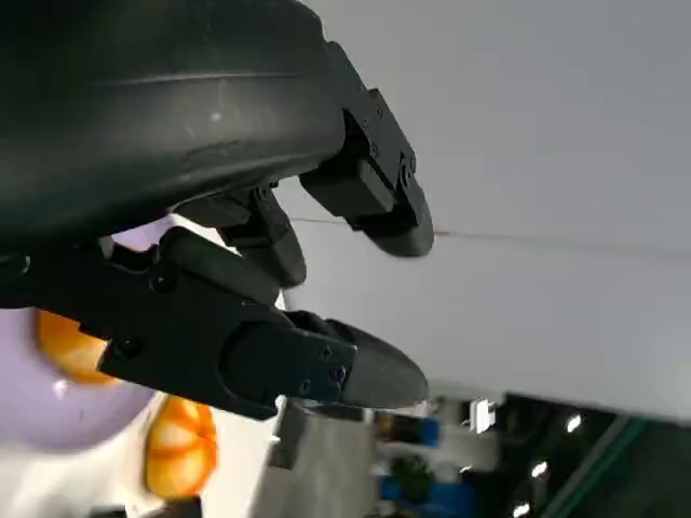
<question>What distance is the surface at (313,221) from the camera at? Round it.</question>
<answer>0.57 metres.</answer>
<question>Is the surface at (144,452) at a shallower depth than the plate at (65,414)?</question>
<answer>No.</answer>
<question>Tell which is farther away: the surface at (454,315) or the surface at (61,436).</question>
<answer>The surface at (454,315).</answer>
<question>Work out how far the surface at (333,256) is from the camera's viewpoint. Round it.</question>
<answer>0.60 metres.</answer>
<question>Depth check: is the surface at (634,305) in front of the surface at (647,245) from the camera's point of view?</question>
<answer>No.</answer>
<question>how far away is the surface at (634,305) from the plate at (65,414)
Round it.</question>
<answer>0.64 metres.</answer>
